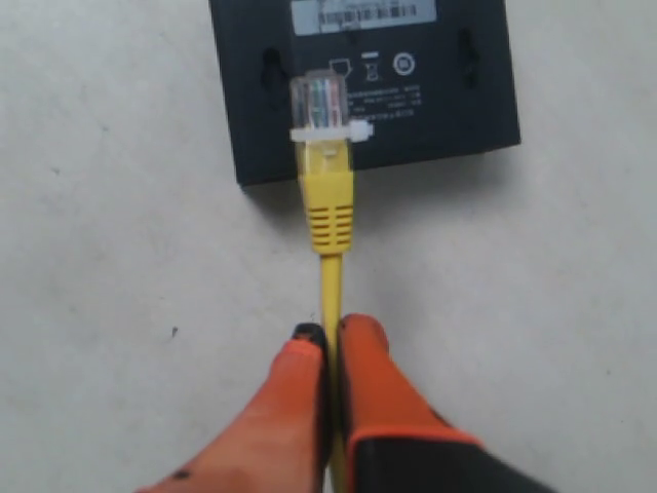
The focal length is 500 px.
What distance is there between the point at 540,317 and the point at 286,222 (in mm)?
91

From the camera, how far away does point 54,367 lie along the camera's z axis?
0.491 feet

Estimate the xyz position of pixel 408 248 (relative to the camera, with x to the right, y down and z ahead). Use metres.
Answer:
(0.026, 0.007, 0.164)

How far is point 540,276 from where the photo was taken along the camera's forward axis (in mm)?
170

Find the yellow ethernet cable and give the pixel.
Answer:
[331,220]

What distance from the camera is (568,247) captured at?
0.563 feet

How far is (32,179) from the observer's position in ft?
0.48

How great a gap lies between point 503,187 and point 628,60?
2.45 inches

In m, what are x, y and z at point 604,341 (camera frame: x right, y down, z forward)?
(0.094, 0.039, 0.174)

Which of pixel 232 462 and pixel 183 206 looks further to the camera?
pixel 183 206

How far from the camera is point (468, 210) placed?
6.56 inches

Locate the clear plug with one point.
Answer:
[320,103]

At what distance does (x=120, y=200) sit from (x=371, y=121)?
0.08 m

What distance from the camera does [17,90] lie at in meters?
0.15

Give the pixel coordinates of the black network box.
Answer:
[411,92]

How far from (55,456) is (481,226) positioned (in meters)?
0.15

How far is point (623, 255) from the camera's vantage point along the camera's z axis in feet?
0.57

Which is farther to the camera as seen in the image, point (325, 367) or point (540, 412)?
point (540, 412)

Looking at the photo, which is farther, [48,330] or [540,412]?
[540,412]

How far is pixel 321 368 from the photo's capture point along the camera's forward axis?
0.09m
